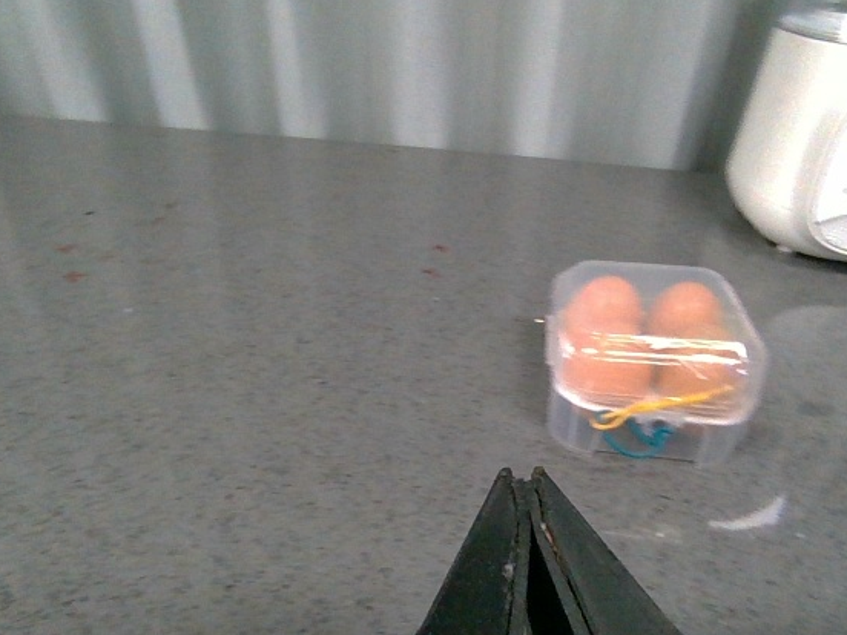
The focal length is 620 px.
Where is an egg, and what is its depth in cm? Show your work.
Pixel: (689, 302)
Endpoints: (649, 317), (717, 298)
Span in the image = sqrt((717 - 649)^2 + (317 - 298)^2) = 71 px
Real span: about 3.7 cm
Depth = focal length * real span / span in the image = 620 * 3.7 / 71 = 32.3 cm
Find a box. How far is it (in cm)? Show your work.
Pixel: (654, 353)
Endpoints: (547, 355), (765, 370)
Span in the image = sqrt((765 - 547)^2 + (370 - 355)^2) = 219 px
Real span: about 10.0 cm
Depth = focal length * real span / span in the image = 620 * 10.0 / 219 = 28.3 cm
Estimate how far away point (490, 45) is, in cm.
67.4
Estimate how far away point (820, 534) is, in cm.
27.1
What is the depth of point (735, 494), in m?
0.288
